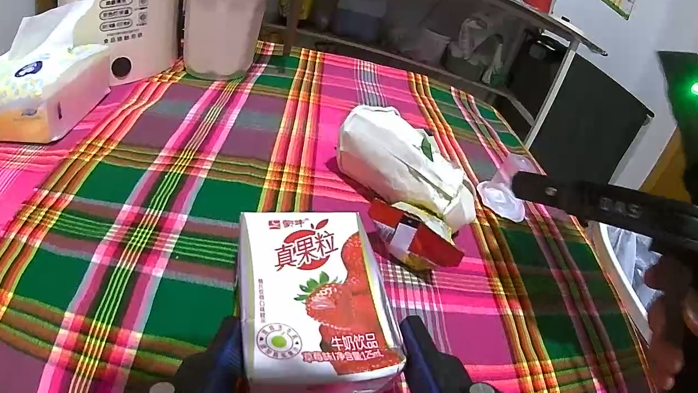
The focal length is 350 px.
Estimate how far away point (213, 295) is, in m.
0.145
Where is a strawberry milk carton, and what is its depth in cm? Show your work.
Pixel: (317, 315)
Edge pixels: (241, 312), (389, 303)
Apparent size = √((389 - 241)² + (312 - 303)²) = 148 px
Real size ≈ 5.0 cm
Depth = focal length × real size / apparent size = 350 × 5.0 / 148 = 11.8 cm
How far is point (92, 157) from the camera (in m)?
0.190
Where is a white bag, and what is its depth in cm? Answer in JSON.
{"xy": [395, 158], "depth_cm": 18.7}
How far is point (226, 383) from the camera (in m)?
0.091
